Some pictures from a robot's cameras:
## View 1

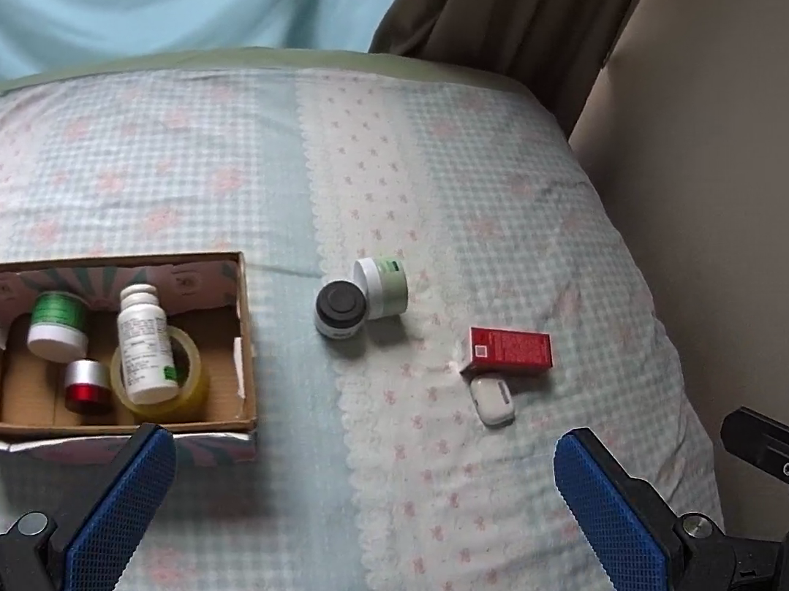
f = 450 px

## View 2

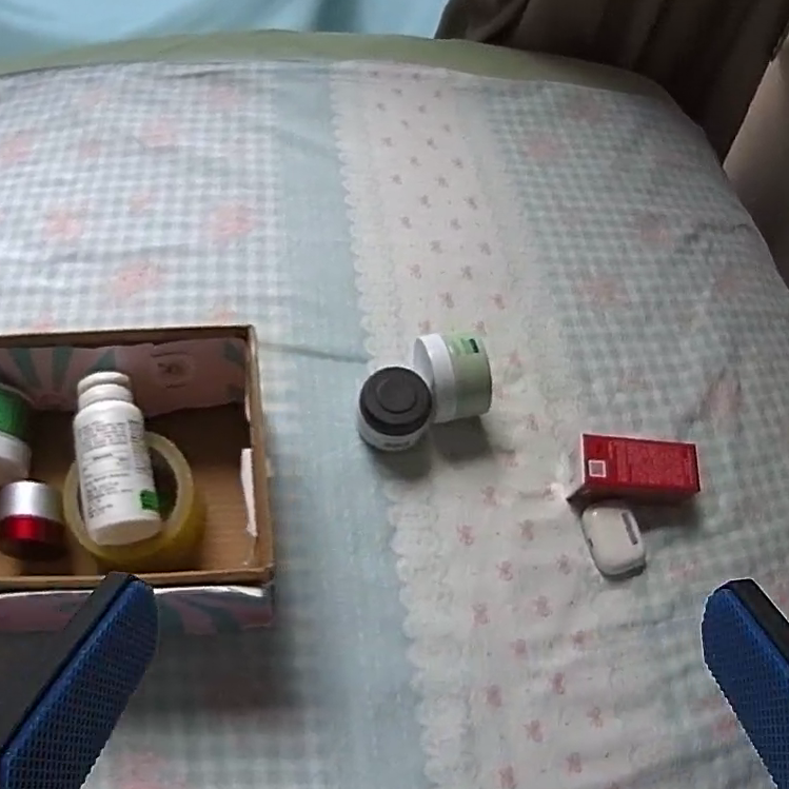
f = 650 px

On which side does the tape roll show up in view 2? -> left
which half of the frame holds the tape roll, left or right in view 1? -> left
